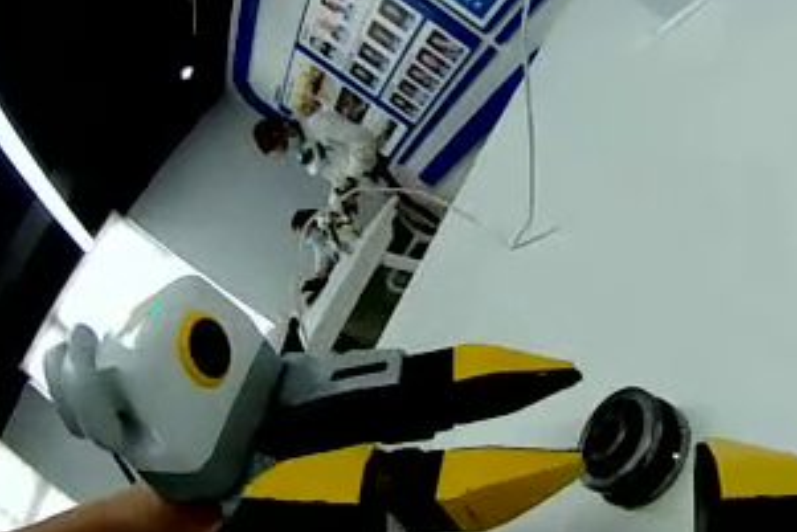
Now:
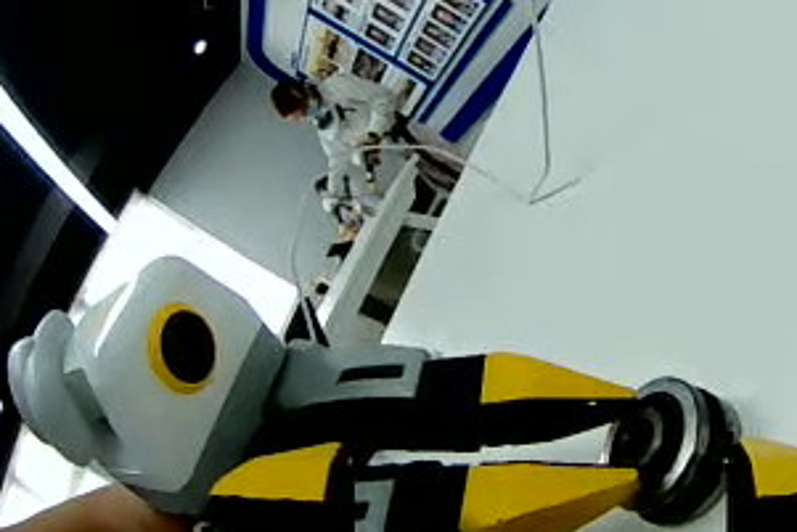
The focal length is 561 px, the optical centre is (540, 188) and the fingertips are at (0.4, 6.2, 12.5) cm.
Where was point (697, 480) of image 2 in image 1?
[652, 466]
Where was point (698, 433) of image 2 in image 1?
[654, 431]
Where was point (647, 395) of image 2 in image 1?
[614, 401]
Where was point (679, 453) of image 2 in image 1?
[638, 446]
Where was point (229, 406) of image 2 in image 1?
[240, 401]
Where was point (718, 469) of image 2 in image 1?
[672, 460]
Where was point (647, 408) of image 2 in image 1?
[614, 411]
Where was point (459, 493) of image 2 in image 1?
[435, 473]
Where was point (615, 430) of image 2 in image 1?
[588, 428]
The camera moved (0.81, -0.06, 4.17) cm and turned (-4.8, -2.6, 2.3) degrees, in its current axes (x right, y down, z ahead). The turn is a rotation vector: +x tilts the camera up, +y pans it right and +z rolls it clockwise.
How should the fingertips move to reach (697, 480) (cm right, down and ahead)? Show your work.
In image 1: (652, 466)
Lens distortion: large, but it mostly cancels out here
With the camera's turn undone = (652, 466) rotated by (4.8, 2.6, -2.3) degrees = (684, 407)
Disparity in y = 407 - 480 = -73 px
Pixels from centre = 407 - 188 = 219 px
Depth = (focal length · move down - pixels from centre · move ahead) / disparity = (561 · (-0.06) - 219 · 4.17) / (-73) = (-33.66 - 913.23) / (-73) = -946.89 / (-73) = 13.0 cm
Right of the camera ≈ 4.2 cm
Down from the camera ≈ 7.8 cm
From the fingertips = (right, down, depth) - fingertips = (4.2, 7.8, 13.0) - (0.4, 6.2, 12.5) = (3.8, 1.6, 0.5) cm
Would closing now pinch that exact spot? maybe
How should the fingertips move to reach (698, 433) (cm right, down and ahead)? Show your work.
In image 1: (654, 431)
Lens distortion: large, but it mostly cancels out here
With the camera's turn undone = (654, 431) rotated by (4.8, 2.6, -2.3) degrees = (685, 374)
Disparity in y = 374 - 433 = -59 px
Pixels from centre = 374 - 188 = 186 px
Depth = (focal length · move down - pixels from centre · move ahead) / disparity = (561 · (-0.06) - 186 · 4.17) / (-59) = (-33.66 - 775.62) / (-59) = -809.28 / (-59) = 13.7 cm
Right of the camera ≈ 4.3 cm
Down from the camera ≈ 6.6 cm
From the fingertips = (right, down, depth) - fingertips = (4.3, 6.6, 13.7) - (0.4, 6.2, 12.5) = (3.9, 0.4, 1.2) cm
Would closing now pinch that exact spot? maybe
